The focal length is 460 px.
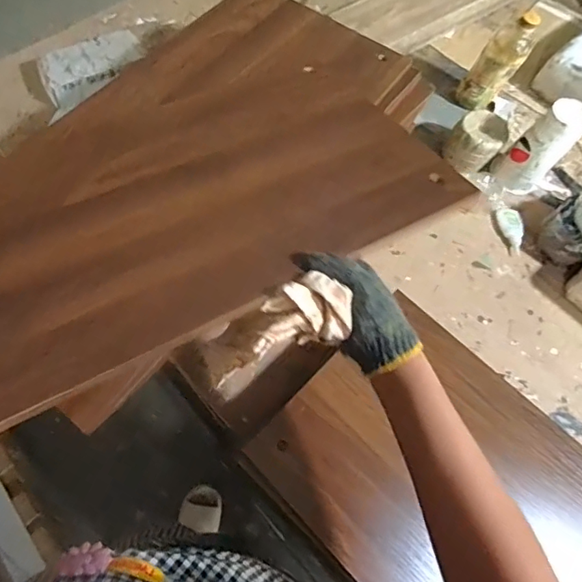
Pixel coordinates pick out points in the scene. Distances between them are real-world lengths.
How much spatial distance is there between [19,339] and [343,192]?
366 millimetres

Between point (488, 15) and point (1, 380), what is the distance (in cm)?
123.0

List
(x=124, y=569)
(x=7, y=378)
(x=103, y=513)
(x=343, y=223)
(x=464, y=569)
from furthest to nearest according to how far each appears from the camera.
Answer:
(x=103, y=513) → (x=343, y=223) → (x=464, y=569) → (x=7, y=378) → (x=124, y=569)

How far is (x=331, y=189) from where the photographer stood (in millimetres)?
527

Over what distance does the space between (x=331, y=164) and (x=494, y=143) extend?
460mm

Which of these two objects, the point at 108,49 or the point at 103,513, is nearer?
the point at 108,49

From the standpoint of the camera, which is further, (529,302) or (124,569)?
(529,302)

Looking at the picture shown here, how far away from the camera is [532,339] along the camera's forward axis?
82.1cm

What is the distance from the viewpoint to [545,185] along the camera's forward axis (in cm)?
94.9

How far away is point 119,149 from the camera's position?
52.9 cm

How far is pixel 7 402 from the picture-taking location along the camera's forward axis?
37.0 centimetres

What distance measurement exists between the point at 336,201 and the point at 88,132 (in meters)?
0.328

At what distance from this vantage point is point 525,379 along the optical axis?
78.8cm

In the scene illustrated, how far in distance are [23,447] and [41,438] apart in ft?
0.161

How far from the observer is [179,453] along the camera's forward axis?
4.467 ft

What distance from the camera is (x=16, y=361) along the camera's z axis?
1.260 feet

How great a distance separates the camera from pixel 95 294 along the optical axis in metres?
0.426

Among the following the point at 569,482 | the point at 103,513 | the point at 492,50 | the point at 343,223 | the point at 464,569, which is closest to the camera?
the point at 464,569

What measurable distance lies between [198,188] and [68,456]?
3.611 feet

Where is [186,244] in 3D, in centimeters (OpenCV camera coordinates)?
(-11.1, -4.9, 46.7)

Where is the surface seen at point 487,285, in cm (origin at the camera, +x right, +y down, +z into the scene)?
(31.6, -1.6, 84.6)

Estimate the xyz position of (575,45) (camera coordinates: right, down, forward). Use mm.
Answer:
(541, -484, 960)
